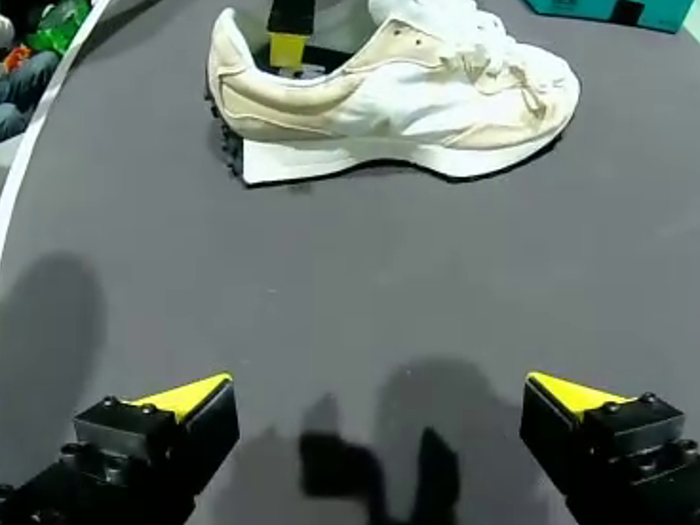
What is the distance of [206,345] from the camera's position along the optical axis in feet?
0.803

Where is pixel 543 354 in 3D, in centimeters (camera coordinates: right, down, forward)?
(12.2, 6.0, 23.2)

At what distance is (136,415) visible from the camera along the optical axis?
73 millimetres

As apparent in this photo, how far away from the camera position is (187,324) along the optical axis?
25.1 cm

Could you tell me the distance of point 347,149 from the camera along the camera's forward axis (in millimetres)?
267

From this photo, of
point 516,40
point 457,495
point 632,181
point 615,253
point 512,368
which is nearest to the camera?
point 457,495

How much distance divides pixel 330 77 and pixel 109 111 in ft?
0.919

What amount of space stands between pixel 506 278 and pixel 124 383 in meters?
0.267

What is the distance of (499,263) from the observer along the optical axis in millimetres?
261

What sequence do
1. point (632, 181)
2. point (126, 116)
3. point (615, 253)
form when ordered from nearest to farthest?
point (615, 253)
point (632, 181)
point (126, 116)

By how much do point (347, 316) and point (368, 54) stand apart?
158 mm

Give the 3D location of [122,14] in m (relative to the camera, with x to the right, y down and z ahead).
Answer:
(-0.351, -0.363, 0.451)

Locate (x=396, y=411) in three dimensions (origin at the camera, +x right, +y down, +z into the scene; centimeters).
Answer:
(2.6, 8.8, 22.4)

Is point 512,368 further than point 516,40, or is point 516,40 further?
point 516,40

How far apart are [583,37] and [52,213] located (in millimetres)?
620

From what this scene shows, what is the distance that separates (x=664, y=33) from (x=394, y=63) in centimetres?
56.2

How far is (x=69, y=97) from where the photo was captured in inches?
14.56

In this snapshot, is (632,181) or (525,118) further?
(632,181)

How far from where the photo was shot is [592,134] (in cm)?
31.1

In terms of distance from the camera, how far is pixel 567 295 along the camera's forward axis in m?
0.248

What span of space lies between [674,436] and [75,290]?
13.77 inches

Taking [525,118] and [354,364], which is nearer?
[354,364]

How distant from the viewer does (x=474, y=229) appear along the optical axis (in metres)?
0.273
